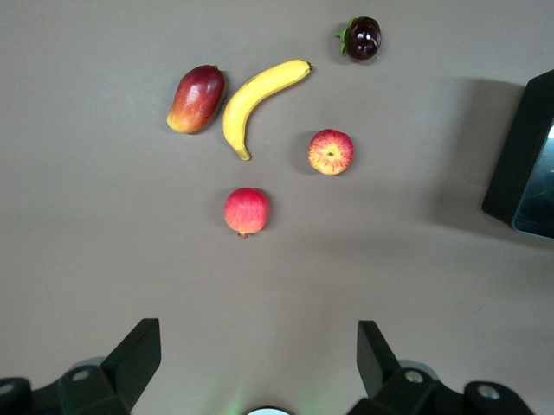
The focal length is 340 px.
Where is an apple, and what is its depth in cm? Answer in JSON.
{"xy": [329, 151], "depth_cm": 52.8}
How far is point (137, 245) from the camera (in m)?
0.64
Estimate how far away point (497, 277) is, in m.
0.62
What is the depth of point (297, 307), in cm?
65.2
